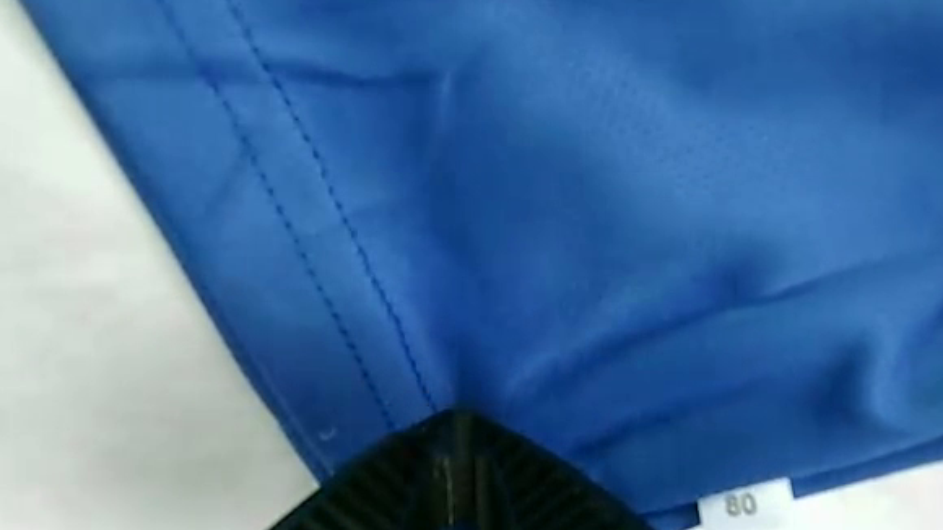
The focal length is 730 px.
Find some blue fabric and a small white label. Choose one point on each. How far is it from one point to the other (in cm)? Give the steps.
Blue fabric: pixel (672, 205), depth: about 11.6 cm
Small white label: pixel (751, 516), depth: about 13.2 cm
Gap in the image plane: about 5.6 cm
Depth gap = 13.2 - 11.6 = 1.6 cm
Distance = sqrt(gap in the image plane^2 + depth gap^2) = sqrt(5.6^2 + 1.6^2) = 5.8 cm
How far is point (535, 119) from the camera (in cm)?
11.1
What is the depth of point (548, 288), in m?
0.121
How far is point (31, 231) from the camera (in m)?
0.109
